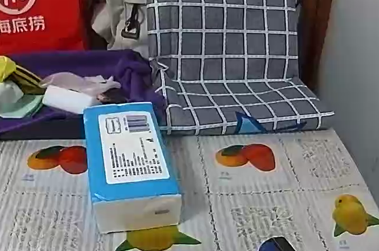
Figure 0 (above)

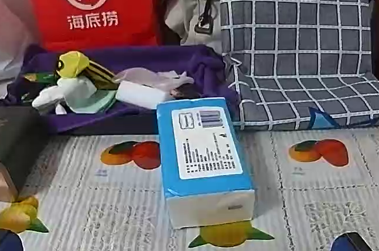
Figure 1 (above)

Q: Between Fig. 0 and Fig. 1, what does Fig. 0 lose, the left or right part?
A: Left
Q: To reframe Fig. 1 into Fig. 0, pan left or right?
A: Right
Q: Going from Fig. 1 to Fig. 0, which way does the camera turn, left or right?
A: Right
